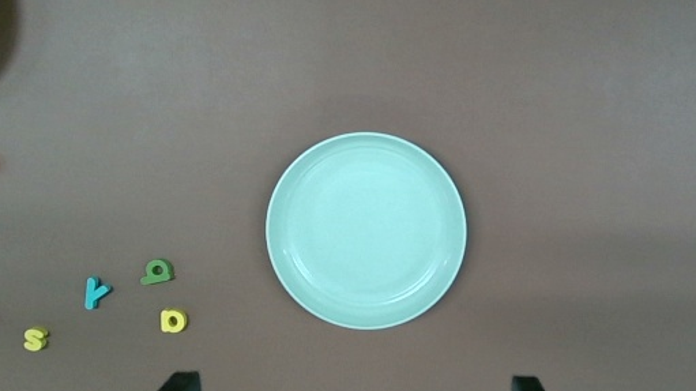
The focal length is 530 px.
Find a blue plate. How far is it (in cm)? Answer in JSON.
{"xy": [367, 233], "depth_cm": 54.1}
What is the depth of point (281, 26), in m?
0.522
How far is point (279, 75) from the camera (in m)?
0.528
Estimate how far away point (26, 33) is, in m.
0.528
